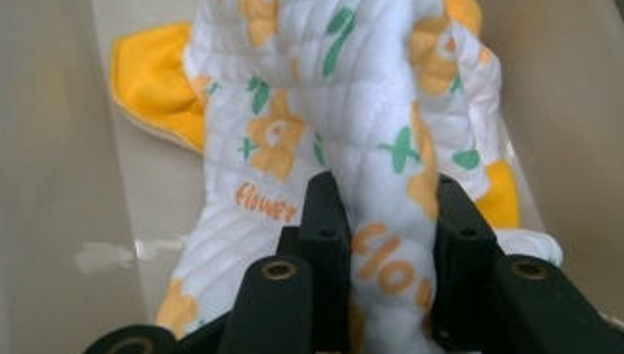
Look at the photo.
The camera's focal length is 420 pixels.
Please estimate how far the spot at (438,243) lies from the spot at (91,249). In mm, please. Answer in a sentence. It's about 125 mm.
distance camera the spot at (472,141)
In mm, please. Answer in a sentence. The camera is 119 mm from the spot at (472,141).
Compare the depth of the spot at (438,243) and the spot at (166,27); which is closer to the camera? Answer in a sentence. The spot at (438,243) is in front.
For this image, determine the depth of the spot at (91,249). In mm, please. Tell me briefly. About 151 mm.
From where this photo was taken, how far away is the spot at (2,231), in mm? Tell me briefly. Looks like 112 mm.
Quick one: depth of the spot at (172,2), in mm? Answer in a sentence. It's 212 mm away.
